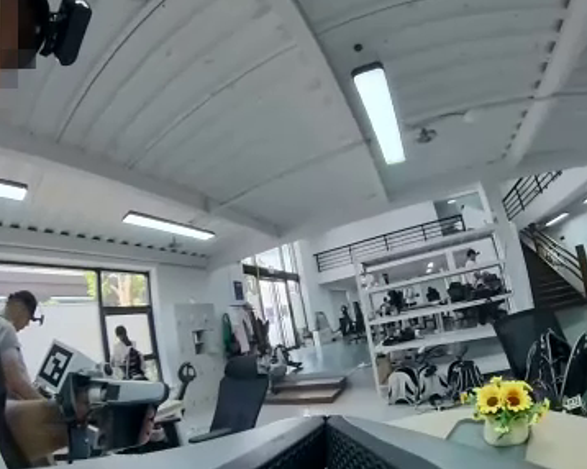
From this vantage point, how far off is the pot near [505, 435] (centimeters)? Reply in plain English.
In this image, the depth of the pot near [505, 435] is roughly 34.7 centimeters.

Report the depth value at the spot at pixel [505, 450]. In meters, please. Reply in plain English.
The estimated depth of the spot at pixel [505, 450] from the camera is 0.326 meters.

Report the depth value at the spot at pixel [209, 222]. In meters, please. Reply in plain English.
From where the picture was taken, the spot at pixel [209, 222] is about 3.807 meters away.

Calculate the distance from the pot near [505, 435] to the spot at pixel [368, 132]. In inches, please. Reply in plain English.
Measured point to point, the pot near [505, 435] and the spot at pixel [368, 132] are 95.7 inches apart.

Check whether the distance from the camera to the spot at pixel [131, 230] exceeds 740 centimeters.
Nope

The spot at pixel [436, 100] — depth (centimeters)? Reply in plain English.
From the viewpoint of this photo, the spot at pixel [436, 100] is 204.9 centimeters away.

